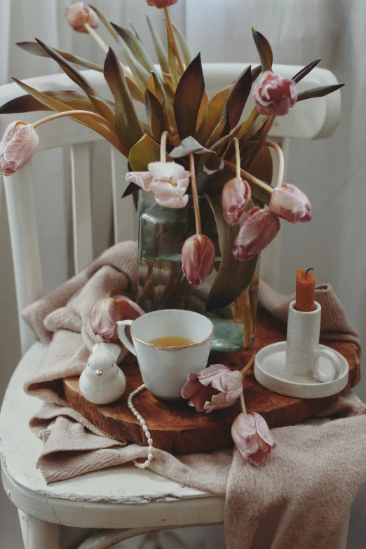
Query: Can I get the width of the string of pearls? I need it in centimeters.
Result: 0.5
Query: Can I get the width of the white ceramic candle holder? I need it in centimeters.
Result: 10.7
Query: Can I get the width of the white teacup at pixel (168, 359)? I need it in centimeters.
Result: 9.3
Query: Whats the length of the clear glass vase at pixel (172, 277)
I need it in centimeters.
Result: 21.4
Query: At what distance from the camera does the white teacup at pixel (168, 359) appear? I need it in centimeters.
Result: 100.3
